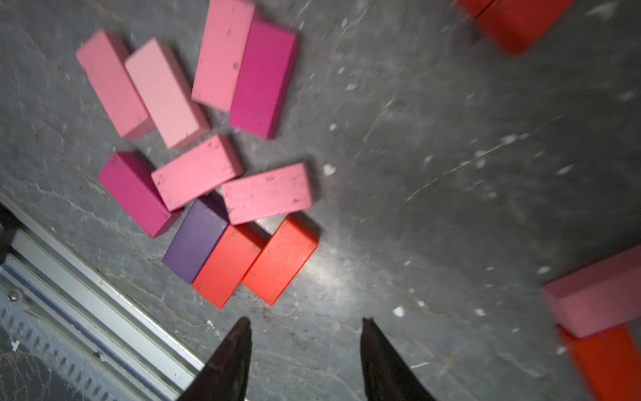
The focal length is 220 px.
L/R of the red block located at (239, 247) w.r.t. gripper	left
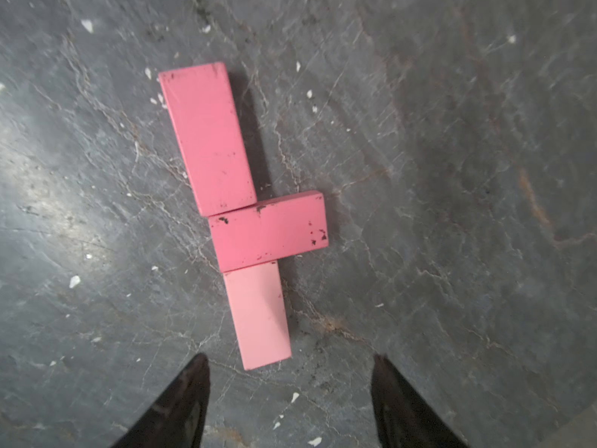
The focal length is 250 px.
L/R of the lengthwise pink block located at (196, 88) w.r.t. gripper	left
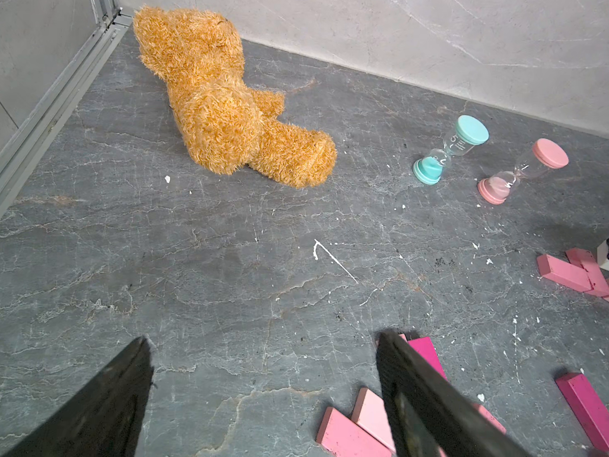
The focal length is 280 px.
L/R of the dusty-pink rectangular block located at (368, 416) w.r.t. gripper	right
